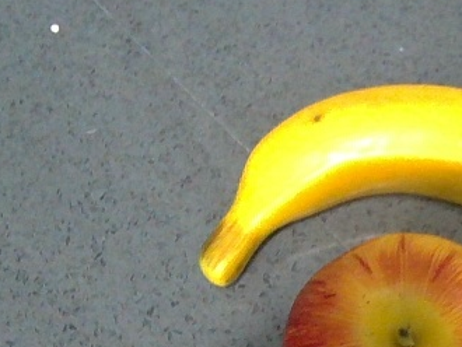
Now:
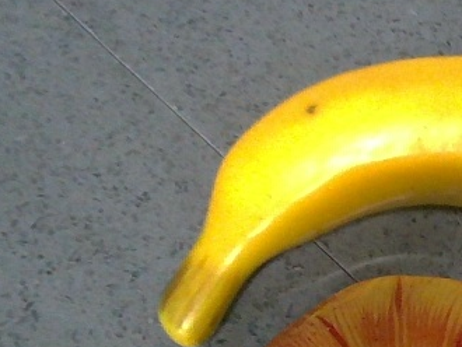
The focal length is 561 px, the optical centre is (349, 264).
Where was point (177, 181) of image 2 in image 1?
[212, 169]
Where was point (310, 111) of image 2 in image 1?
[316, 119]
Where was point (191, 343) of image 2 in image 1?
[222, 282]
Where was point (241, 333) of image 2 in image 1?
[257, 281]
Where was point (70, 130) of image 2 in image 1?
[130, 127]
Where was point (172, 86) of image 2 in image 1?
[211, 97]
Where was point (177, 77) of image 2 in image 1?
[214, 90]
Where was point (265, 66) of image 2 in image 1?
[283, 85]
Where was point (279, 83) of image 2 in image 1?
[294, 98]
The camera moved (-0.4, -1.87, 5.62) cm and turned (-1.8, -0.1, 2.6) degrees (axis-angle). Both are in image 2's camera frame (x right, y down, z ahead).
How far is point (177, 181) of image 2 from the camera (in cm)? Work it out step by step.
In image 1: (212, 169)
Lens distortion: small
With the camera's turn undone = (212, 169) rotated by (1.8, 0.1, -2.6) degrees = (208, 157)
Disparity in x = 208 − 177 = 31 px
Pixels from centre = 208 − 349 = -141 px
Depth = (focal length × move right − pixels from centre × move ahead) ÷ disparity = (561 × (-0.4) − (-141) × 5.62) ÷ 31 = (-224.4 − (-792.42)) ÷ 31 = 568.02 ÷ 31 = 18.3 cm
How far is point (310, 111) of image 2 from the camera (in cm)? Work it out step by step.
In image 1: (316, 119)
Lens distortion: small
With the camera's turn undone = (316, 119) rotated by (1.8, 0.1, -2.6) degrees = (310, 102)
Disparity in y = 102 − 111 = -9 px, too small to triangulate
Depth by eye ≈ 14.6 cm
